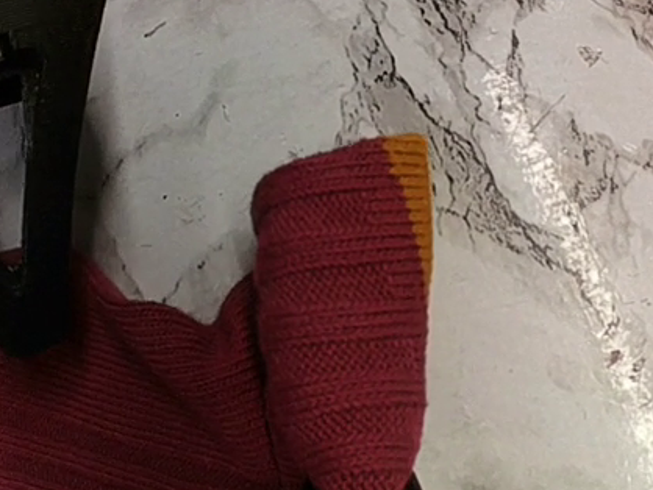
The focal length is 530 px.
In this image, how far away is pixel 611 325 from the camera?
0.105m

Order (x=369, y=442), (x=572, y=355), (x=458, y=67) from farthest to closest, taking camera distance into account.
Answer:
1. (x=458, y=67)
2. (x=572, y=355)
3. (x=369, y=442)

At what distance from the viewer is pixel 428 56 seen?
13.2cm

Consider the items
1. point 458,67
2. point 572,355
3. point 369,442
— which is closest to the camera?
point 369,442

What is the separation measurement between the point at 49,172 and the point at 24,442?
0.235 feet

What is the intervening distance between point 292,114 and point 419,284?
65mm

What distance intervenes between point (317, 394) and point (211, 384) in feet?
0.113

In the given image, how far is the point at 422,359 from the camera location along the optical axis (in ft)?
0.291

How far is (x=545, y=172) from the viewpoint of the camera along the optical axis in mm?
117

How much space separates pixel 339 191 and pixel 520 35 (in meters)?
0.078

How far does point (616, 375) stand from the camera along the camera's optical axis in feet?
0.334

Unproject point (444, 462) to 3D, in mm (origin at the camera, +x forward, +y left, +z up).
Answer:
(105, -25, -47)

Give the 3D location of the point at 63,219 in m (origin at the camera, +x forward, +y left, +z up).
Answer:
(0.097, 0.053, 0.005)

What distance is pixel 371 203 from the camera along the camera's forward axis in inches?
3.61

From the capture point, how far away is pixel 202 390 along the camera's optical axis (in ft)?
0.358

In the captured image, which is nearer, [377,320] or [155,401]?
[377,320]

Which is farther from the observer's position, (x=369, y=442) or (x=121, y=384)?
(x=121, y=384)

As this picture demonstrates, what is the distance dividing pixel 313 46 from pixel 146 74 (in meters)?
0.052

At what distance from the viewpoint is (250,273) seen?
0.117 meters

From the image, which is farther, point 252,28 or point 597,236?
point 252,28

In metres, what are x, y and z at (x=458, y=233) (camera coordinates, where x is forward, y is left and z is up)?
(0.118, -0.030, 0.003)

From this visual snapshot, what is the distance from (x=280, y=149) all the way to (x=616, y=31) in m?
0.099

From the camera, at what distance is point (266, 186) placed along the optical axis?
97mm
